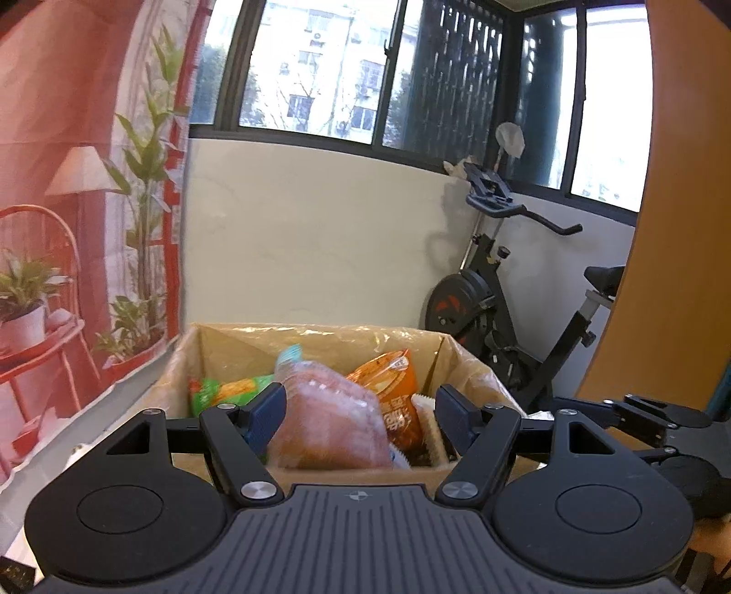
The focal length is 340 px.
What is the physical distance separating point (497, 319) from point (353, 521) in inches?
54.78

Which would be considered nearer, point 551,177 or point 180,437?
point 180,437

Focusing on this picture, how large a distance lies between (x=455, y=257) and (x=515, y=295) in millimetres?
402

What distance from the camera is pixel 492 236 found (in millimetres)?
1347

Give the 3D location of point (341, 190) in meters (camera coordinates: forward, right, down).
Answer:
(1.457, -0.086, -0.523)

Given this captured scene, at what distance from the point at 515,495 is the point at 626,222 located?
1437mm

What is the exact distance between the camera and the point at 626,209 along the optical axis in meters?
1.05

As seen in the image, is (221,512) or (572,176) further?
(572,176)

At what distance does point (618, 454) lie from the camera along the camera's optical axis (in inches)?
2.38

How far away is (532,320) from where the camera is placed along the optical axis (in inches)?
55.58

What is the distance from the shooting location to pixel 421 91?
152.1cm

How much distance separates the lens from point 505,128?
154.5 centimetres

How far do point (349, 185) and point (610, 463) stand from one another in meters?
1.52

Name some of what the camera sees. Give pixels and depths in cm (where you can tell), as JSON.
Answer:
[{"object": "black exercise bike", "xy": [502, 311], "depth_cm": 129.1}, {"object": "orange snack pack", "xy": [392, 384], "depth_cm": 32.5}, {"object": "printed red backdrop", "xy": [68, 228]}, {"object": "green pack", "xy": [228, 390], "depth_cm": 24.7}, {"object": "cardboard box", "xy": [319, 338], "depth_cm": 36.2}]

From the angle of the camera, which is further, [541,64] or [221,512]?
[541,64]

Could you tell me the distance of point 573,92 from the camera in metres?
1.19

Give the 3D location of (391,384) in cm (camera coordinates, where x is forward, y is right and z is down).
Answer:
(32.5, 3.0, 7.4)

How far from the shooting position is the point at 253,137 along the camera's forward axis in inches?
50.79
